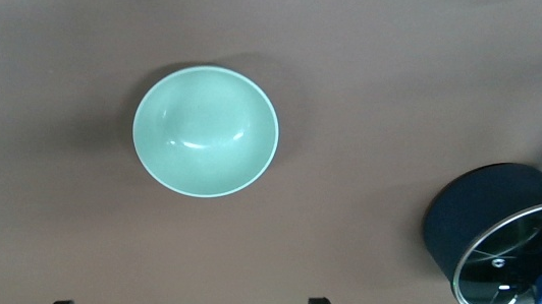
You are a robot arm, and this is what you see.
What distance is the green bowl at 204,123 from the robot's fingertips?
About 262 mm.
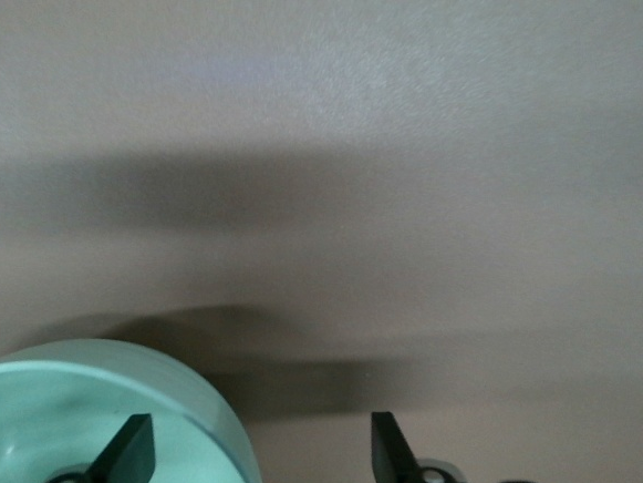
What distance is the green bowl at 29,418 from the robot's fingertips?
About 106 mm.
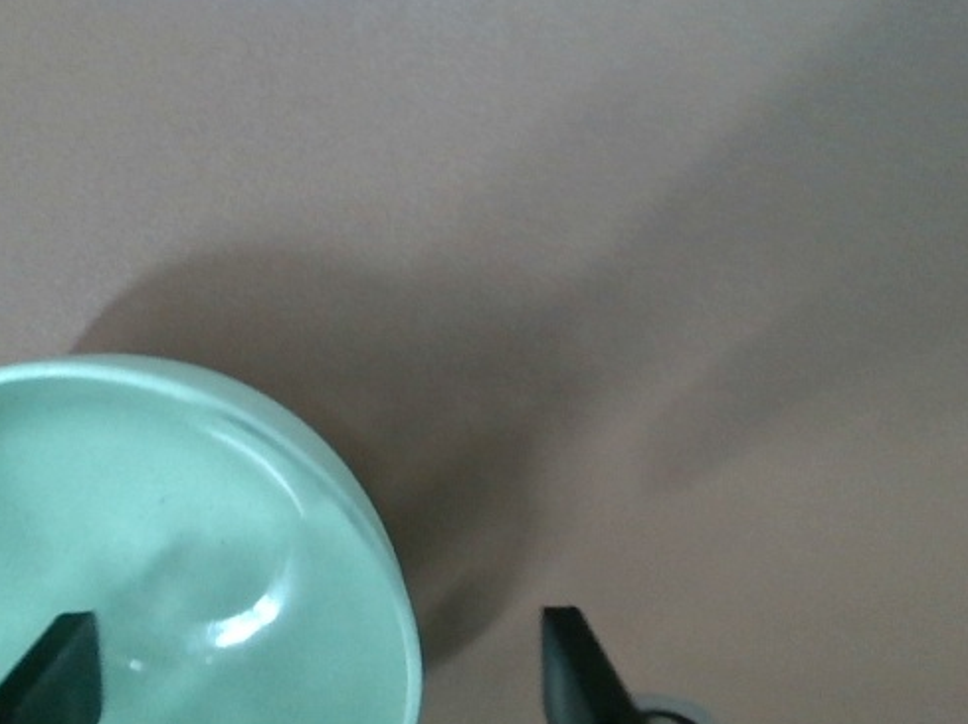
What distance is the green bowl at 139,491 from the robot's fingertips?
About 57 mm.
